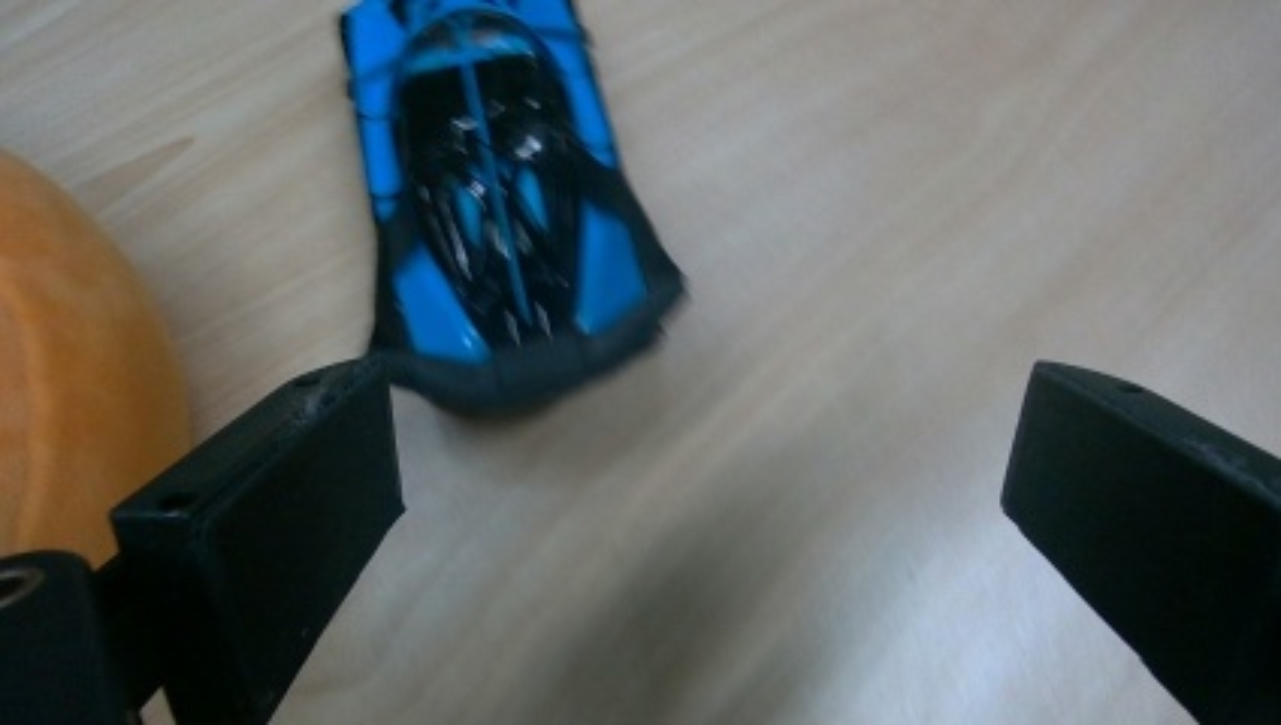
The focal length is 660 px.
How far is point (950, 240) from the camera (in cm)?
17.8
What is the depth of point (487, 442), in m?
0.16
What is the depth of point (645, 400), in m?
0.16
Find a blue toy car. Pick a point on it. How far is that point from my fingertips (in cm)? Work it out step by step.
Where the fingertips would meet: pixel (696, 406), depth ≈ 11.4 cm
Blue toy car: pixel (530, 285), depth ≈ 15.2 cm
Forward = object depth − fingertip depth = 15.2 − 11.4 = 3.8 cm
Right of the fingertips ≈ -3.5 cm
Down from the fingertips ≈ -2.5 cm
Distance = √(forward² + right² + down²) = √(3.8² + (-3.5)² + (-2.5)²) = 5.7 cm
